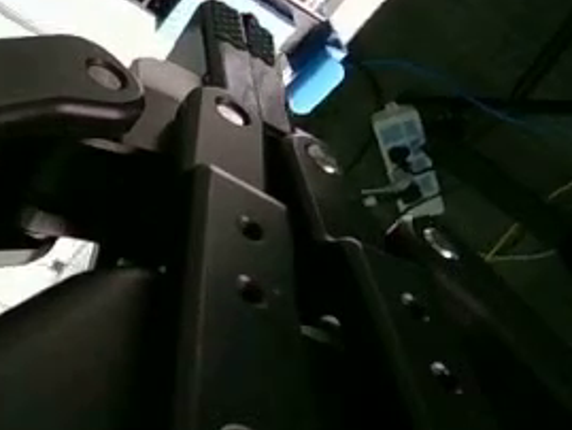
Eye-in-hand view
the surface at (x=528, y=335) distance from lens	11.5 cm
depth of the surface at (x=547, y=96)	136.2 cm
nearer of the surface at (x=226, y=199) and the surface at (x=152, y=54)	the surface at (x=226, y=199)
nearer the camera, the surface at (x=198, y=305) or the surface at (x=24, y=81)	the surface at (x=198, y=305)
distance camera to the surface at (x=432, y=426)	8.3 cm
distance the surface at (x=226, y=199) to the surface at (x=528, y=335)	4.5 cm
